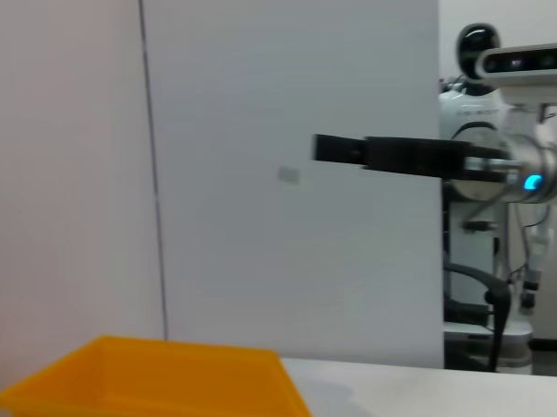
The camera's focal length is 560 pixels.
Report the depth value at the spot at (199, 105).

792 mm.

Please compare the spot at (173, 26) and the trash can @ (154, 387) and say which is nearer to the camera.

The trash can @ (154, 387) sits closer.

From the camera, how far is the spot at (427, 363)?

Roughly 774 mm from the viewpoint.

closer one? the spot at (125, 23) / the spot at (24, 131)

The spot at (24, 131) is the nearer one.

What's the range from the camera to the spot at (519, 290)?

The depth is 2323 mm.

Compute the depth of the spot at (193, 158) in camera coordinates.

It's 805 mm away.

